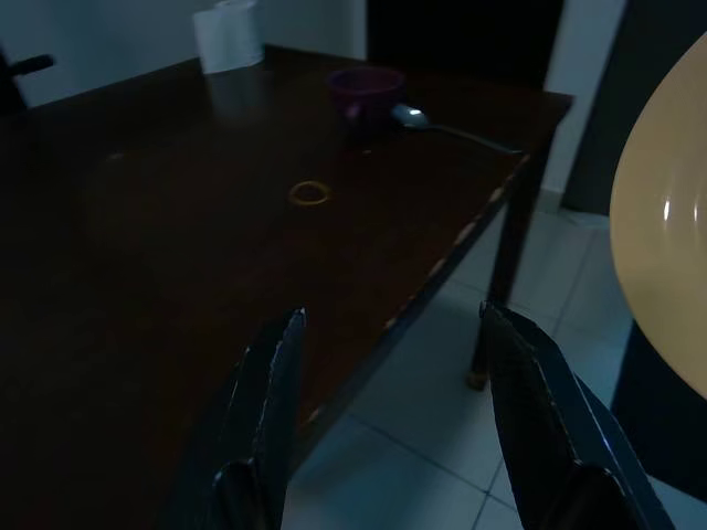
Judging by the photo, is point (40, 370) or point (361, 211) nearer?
point (40, 370)

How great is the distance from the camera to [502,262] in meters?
0.827

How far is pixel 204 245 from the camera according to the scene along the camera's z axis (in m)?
0.392

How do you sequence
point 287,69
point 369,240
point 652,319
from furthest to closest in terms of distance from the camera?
point 287,69, point 369,240, point 652,319

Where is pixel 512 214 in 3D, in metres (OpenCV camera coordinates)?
(0.256, -0.081, 0.751)

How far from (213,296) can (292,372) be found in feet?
0.869

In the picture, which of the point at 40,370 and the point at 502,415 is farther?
the point at 40,370

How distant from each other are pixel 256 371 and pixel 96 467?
0.722 ft

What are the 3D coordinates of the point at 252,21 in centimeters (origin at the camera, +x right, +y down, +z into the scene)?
(-18.1, -41.6, 77.3)

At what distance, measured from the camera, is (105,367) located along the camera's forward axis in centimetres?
29.3

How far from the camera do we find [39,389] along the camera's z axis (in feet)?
0.923

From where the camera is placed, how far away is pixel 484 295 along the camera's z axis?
49.07 inches

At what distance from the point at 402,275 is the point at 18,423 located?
0.263 metres

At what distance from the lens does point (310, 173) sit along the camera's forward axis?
485 mm

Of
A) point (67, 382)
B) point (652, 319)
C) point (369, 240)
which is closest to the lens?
point (652, 319)

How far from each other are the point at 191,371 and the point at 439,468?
73.0 centimetres

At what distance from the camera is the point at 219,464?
0.064m

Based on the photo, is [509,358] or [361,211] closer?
[509,358]

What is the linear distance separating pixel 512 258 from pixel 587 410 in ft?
2.542

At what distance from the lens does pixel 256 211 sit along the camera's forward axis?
1.419 feet

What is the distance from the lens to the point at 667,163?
0.705 feet

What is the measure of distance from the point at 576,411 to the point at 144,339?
301 mm

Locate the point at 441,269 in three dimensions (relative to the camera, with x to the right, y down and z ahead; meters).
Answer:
(0.067, 0.005, 0.364)
